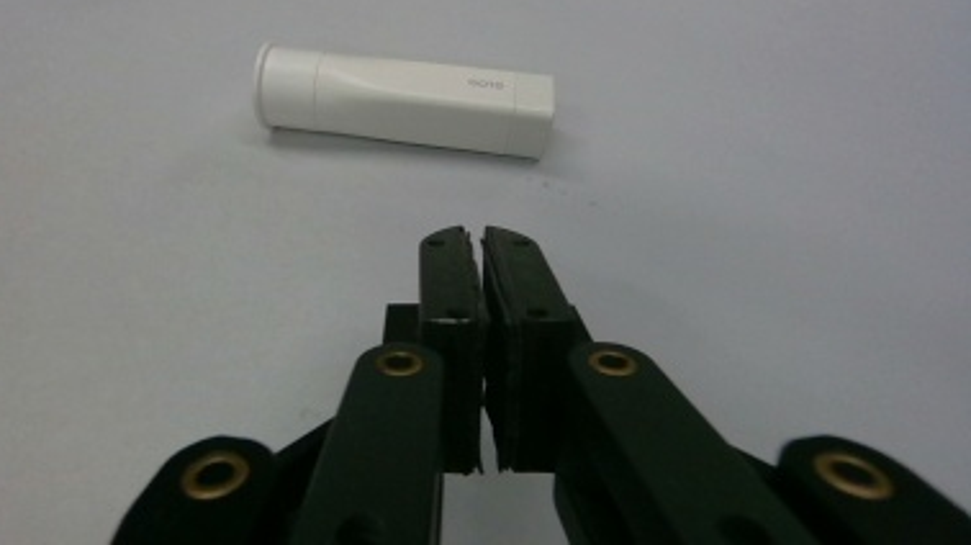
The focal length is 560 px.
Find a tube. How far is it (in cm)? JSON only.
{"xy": [404, 101], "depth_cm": 16.5}
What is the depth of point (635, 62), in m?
0.204
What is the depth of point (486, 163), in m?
0.175
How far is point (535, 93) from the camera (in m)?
0.165
